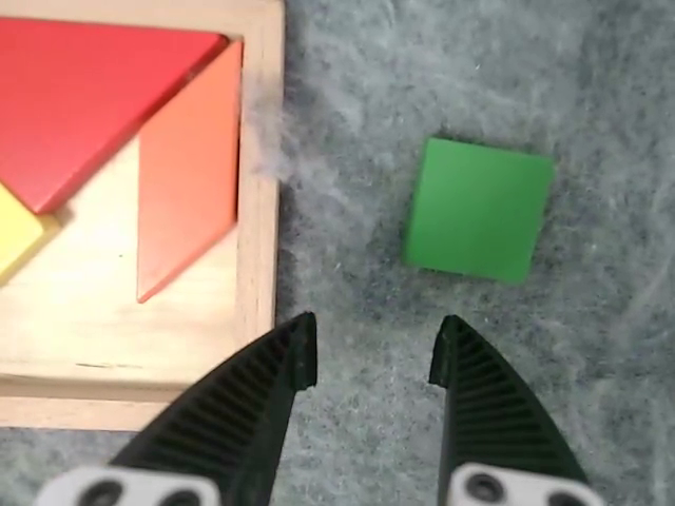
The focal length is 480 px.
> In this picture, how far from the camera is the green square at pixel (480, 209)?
13.9 centimeters
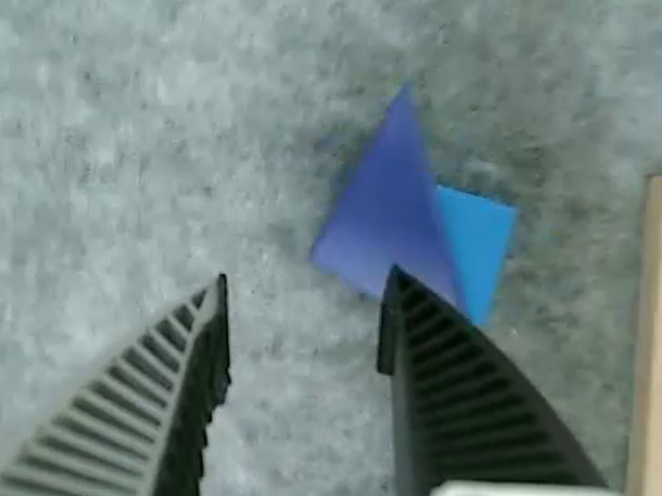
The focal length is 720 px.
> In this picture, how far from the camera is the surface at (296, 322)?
18.7 centimeters
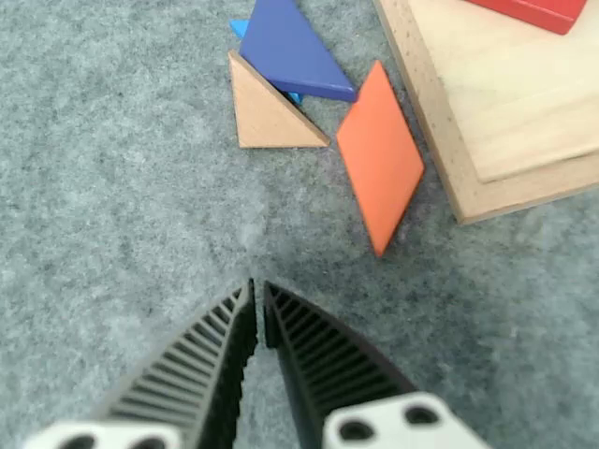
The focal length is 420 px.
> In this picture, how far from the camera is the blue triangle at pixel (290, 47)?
15.6 centimeters
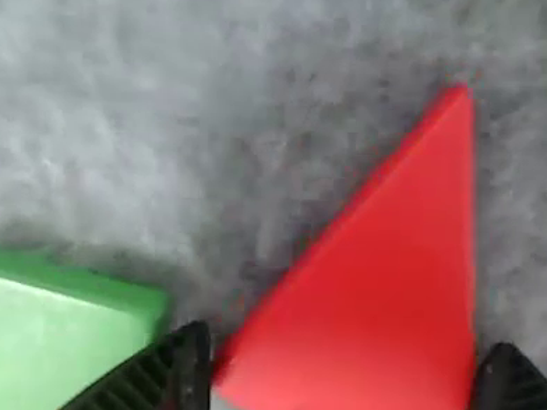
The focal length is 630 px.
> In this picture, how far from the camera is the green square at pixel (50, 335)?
11.4 centimeters
